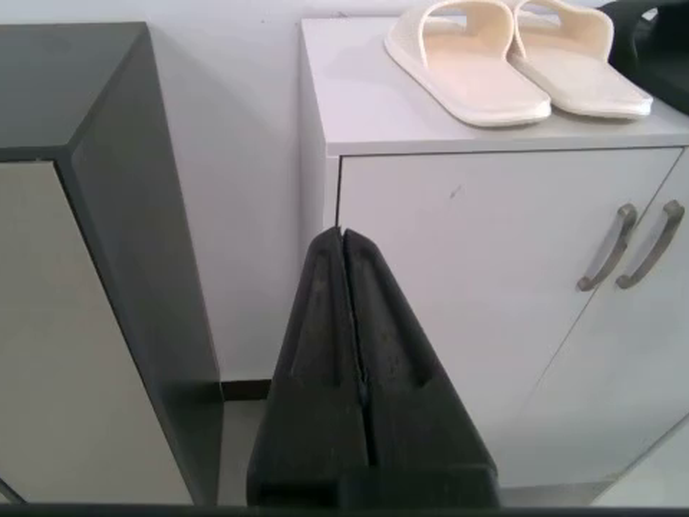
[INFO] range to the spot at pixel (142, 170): 41.4 cm
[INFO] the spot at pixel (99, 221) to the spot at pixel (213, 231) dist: 30.5 cm
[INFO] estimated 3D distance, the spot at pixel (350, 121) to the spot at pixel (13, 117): 21.8 cm
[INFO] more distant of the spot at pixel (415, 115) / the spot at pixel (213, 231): The spot at pixel (213, 231)
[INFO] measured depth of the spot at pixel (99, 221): 31.3 cm
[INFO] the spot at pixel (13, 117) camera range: 28.7 cm
